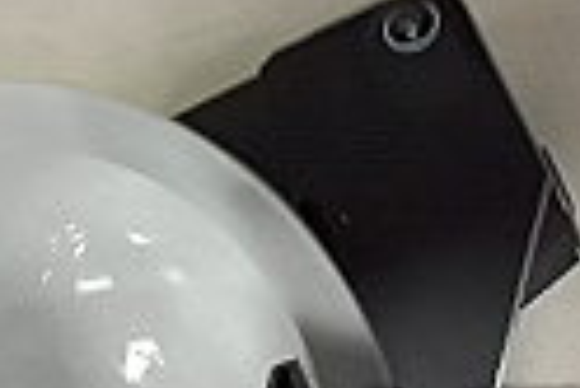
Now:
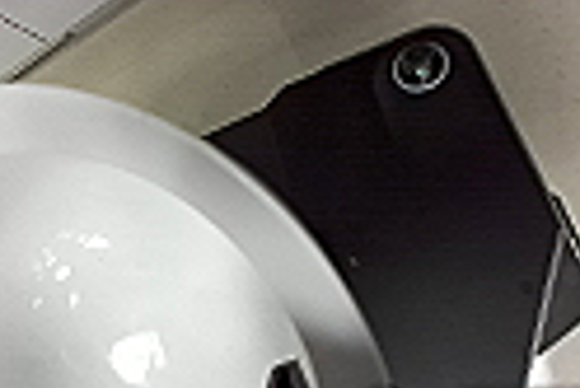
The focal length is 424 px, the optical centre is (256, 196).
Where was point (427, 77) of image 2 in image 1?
[418, 35]
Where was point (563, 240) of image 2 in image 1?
[549, 190]
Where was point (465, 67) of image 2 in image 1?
[455, 24]
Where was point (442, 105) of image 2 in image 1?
[434, 64]
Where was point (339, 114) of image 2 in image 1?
[330, 77]
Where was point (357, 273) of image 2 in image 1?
[349, 231]
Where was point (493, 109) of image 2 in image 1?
[482, 66]
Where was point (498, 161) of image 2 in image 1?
[486, 116]
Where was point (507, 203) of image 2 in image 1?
[495, 157]
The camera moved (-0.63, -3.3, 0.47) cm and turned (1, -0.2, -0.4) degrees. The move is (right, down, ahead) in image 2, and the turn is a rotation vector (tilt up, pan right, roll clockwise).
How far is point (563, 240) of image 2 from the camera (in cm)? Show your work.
Same point in image 1: (549, 190)
Lens distortion: small
With the camera's turn undone = (549, 190) rotated by (-1, 0.2, 0.4) degrees = (551, 199)
Parallax in y = 199 - 240 = -41 px
Pixels from centre = 199 - 196 = 3 px
Depth = (focal length × move down - pixels from centre × move ahead) / parallax = (424 × (-3.3) - 3 × 0.47) / (-41) = (-1399.2 - 1.41) / (-41) = -1400.61 / (-41) = 34.2 cm
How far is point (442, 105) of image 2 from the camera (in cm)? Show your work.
Same point in image 1: (434, 64)
Lens distortion: small
With the camera's turn undone = (434, 64) rotated by (-1, 0.2, 0.4) degrees = (436, 73)
Parallax in y = 73 - 105 = -32 px
Pixels from centre = 73 - 196 = -123 px
Depth = (focal length × move down - pixels from centre × move ahead) / parallax = (424 × (-3.3) - (-123) × 0.47) / (-32) = (-1399.2 - (-57.81)) / (-32) = -1341.39 / (-32) = 41.9 cm
